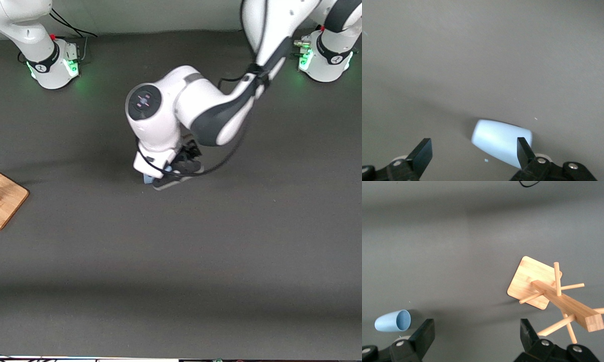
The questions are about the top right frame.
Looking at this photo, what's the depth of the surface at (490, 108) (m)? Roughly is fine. ~0.33 meters.
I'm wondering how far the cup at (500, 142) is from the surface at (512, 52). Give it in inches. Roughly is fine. ~7 inches.
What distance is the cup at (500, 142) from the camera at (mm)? ~295 millimeters.
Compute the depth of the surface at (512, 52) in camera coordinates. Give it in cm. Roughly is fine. ~31 centimeters.
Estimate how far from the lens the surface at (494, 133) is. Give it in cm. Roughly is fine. ~31 centimeters.
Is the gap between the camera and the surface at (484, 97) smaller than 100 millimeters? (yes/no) No.
